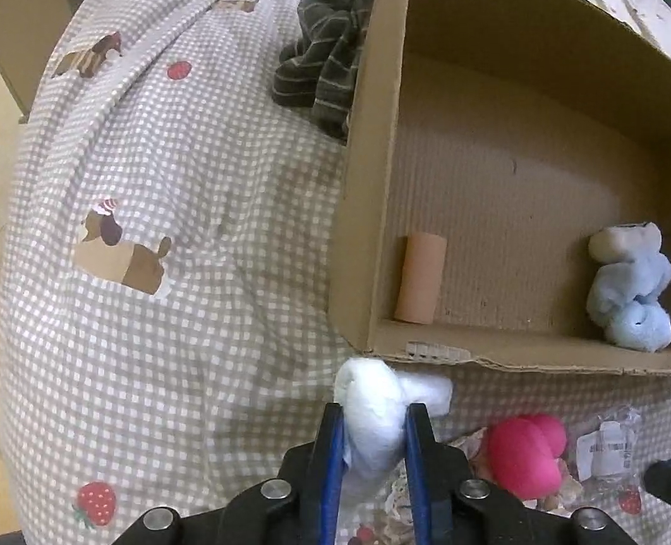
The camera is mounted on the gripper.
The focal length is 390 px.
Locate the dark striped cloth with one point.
(325, 53)
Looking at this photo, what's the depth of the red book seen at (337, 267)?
I can't tell, because I don't see any red book.
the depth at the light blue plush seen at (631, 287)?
Approximately 7.8 inches.
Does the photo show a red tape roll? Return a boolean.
false
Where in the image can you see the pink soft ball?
(524, 451)
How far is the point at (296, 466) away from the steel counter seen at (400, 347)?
I can't tell, because I don't see any steel counter.
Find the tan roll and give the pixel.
(421, 277)
